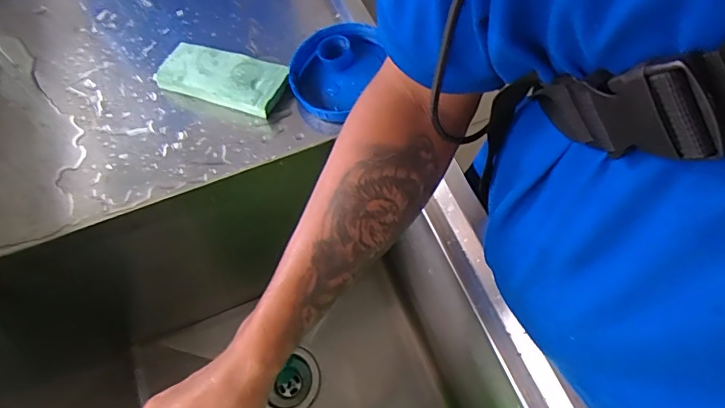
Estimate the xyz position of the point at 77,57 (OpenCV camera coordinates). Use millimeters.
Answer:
(-357, -183, 613)

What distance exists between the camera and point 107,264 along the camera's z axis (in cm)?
59.0

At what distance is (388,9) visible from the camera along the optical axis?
304 mm

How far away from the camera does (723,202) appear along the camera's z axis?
17.6 centimetres

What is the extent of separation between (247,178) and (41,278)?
26.6 centimetres

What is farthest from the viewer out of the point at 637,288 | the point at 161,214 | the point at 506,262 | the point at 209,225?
the point at 209,225

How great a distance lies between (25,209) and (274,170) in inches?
10.59

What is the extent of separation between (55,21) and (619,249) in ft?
2.341

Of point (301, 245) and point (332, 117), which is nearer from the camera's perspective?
point (301, 245)

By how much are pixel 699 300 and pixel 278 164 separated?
0.424 meters

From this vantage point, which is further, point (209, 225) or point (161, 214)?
point (209, 225)

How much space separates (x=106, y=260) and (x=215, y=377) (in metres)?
0.333

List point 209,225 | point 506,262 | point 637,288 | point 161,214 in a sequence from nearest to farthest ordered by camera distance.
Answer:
point 637,288 < point 506,262 < point 161,214 < point 209,225

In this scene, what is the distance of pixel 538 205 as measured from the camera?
0.937ft

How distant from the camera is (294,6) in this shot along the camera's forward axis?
649 millimetres

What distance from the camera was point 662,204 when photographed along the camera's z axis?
20.0cm

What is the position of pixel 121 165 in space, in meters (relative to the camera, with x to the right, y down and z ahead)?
(-0.265, -0.043, 0.538)

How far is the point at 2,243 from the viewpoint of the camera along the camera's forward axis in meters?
0.505

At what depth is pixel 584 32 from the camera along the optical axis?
0.607 ft

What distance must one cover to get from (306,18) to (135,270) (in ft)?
1.298

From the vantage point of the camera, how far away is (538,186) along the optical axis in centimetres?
28.7

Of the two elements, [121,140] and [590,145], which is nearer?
[590,145]

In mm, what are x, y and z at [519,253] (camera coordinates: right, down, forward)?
(102, 32, 315)
